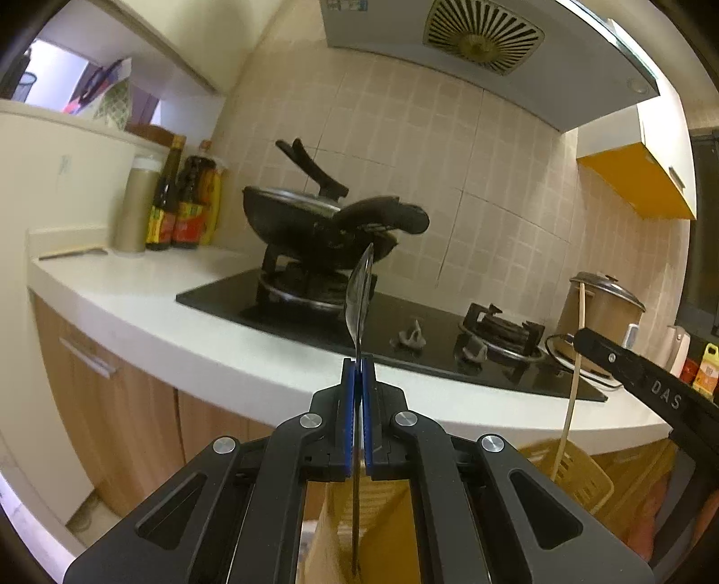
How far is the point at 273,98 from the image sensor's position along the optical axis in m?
0.69

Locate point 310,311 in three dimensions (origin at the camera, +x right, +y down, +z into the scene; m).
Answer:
(-0.074, 0.021, 0.417)

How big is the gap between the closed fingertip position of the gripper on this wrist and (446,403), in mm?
169

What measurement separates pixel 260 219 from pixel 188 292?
16.8 cm

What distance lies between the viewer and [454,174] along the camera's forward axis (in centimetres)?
74.2

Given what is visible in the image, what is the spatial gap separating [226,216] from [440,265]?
0.67 m

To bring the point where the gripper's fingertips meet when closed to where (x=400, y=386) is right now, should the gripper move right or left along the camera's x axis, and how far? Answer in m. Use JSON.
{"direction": "right", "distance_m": 0.042}

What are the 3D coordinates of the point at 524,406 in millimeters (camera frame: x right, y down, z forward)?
(204, 135, 280)

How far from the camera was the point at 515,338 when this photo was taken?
50.4 cm

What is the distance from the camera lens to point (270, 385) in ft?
0.71

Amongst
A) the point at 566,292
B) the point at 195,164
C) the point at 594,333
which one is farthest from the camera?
the point at 566,292

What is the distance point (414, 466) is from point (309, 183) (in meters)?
0.80

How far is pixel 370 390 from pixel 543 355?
594 mm

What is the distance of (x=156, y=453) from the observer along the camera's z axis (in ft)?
0.89

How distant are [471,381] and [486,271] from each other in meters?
0.58

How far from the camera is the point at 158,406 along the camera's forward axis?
0.820 feet

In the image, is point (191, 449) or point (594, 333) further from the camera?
point (191, 449)

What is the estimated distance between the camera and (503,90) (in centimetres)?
63.7

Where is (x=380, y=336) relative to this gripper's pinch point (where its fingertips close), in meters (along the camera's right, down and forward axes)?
(0.030, 0.019, 0.255)

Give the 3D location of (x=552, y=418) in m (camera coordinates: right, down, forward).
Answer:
(0.241, 0.151, 0.258)

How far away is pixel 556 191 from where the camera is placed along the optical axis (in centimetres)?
73.9

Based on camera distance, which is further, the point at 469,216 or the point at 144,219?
the point at 469,216

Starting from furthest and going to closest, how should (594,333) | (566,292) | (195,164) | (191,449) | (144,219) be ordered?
(566,292), (195,164), (144,219), (191,449), (594,333)

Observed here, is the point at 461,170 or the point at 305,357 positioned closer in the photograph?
the point at 305,357

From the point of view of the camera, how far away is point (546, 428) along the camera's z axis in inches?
9.24

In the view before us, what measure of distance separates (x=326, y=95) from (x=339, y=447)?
3.002 feet

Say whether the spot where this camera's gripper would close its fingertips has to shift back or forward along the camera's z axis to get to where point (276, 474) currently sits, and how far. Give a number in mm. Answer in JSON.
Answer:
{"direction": "back", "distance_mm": 75}
